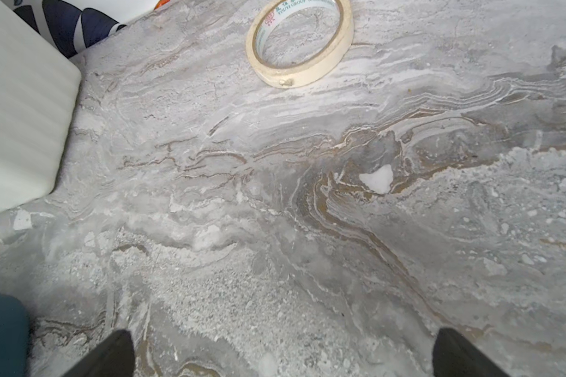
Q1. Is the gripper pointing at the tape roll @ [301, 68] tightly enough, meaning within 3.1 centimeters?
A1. no

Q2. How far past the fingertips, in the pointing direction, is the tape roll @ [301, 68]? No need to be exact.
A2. about 8 inches

